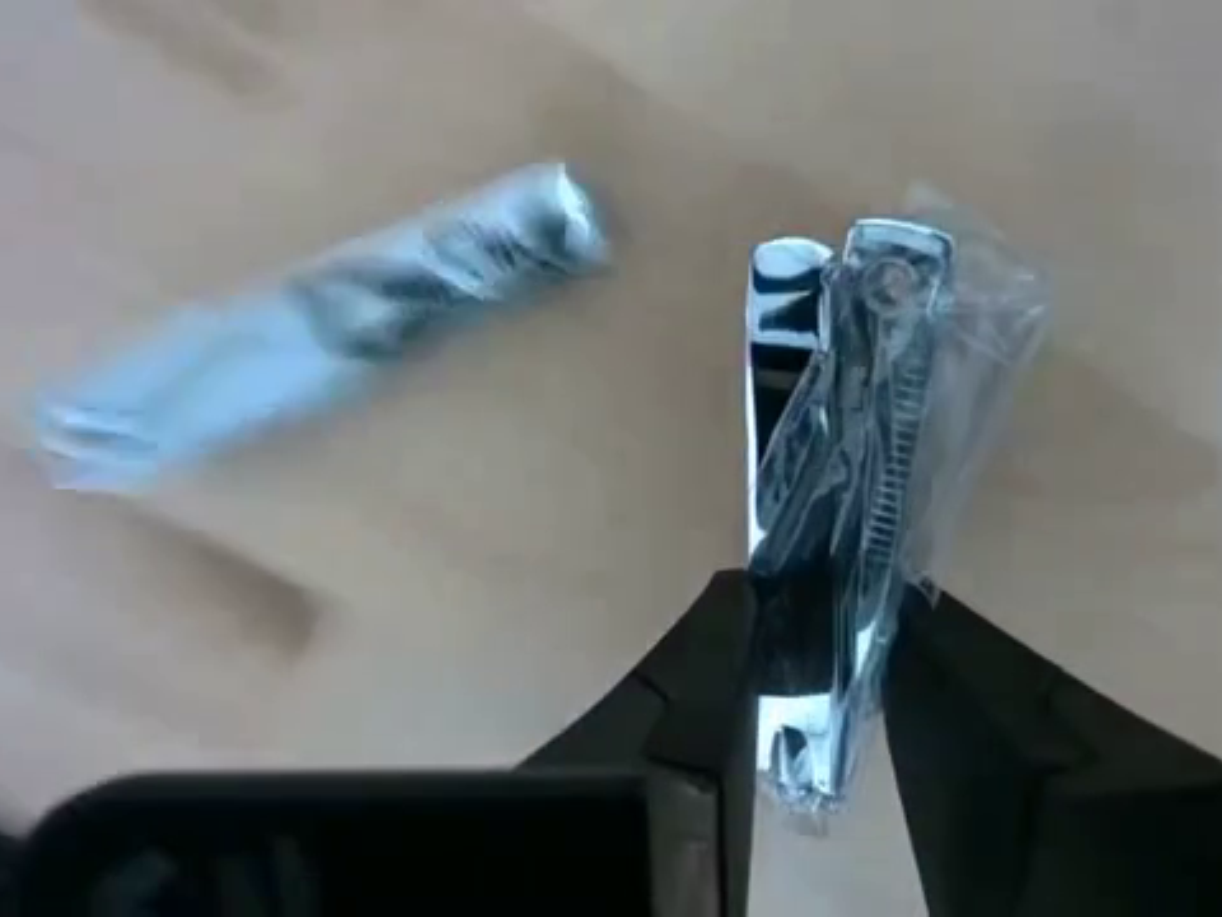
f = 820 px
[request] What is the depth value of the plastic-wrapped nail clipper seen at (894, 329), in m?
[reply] About 0.087m.
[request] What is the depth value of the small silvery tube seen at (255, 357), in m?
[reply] About 0.105m.
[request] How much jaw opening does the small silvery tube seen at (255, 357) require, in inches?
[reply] About 0.6in.
